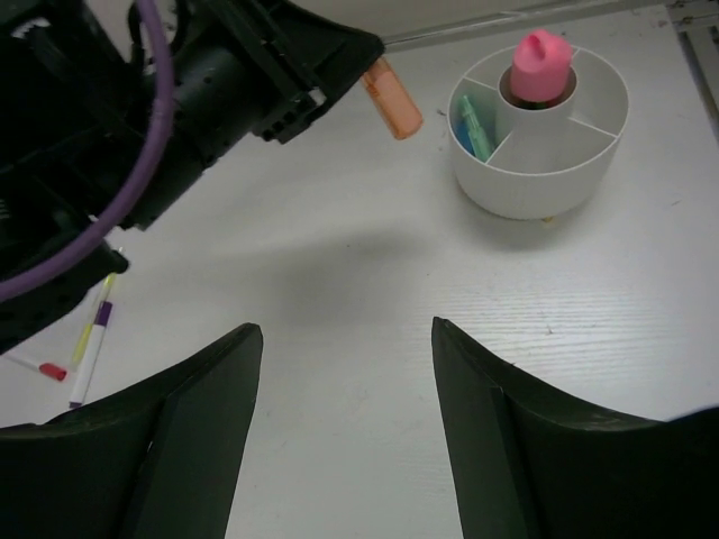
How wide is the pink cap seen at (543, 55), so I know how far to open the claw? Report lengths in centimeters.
about 4.2cm
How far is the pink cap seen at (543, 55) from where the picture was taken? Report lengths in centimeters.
about 32.0cm
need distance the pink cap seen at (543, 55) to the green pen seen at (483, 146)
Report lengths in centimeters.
about 9.7cm
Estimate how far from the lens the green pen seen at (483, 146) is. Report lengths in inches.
about 15.9in
